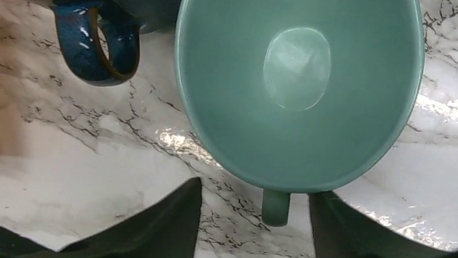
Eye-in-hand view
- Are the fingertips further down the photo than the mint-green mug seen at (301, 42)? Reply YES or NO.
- YES
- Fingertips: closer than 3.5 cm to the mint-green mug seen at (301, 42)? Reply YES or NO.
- NO
